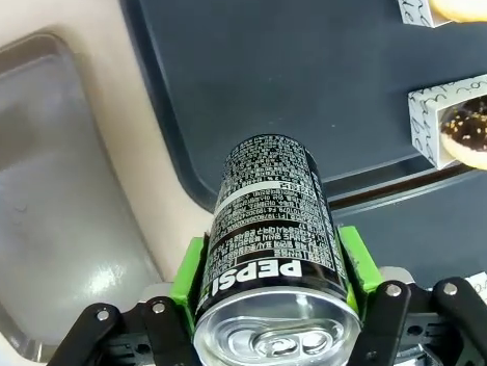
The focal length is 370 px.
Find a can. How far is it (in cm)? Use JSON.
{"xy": [275, 314], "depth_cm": 9.4}
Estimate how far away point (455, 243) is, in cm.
37.5
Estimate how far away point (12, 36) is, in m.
0.277
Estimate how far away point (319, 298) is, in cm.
9.3
